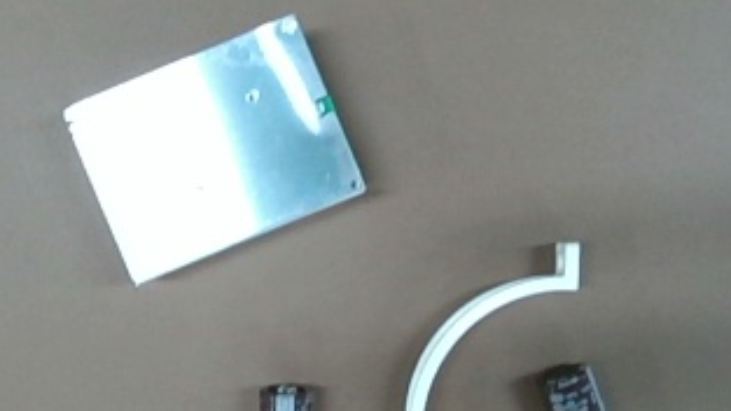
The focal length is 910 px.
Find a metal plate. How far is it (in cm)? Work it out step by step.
Position in the image: (220, 148)
Endpoints: (99, 196), (333, 101)
Size in the image = √((333 - 99)² + (196 - 101)²) = 253 px
True size ≈ 13.0 cm
Distance = focal length × true size / size in the image = 910 × 13.0 / 253 = 46.8 cm
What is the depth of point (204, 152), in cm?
46.8
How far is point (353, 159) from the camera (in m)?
0.467
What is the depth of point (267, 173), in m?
0.468
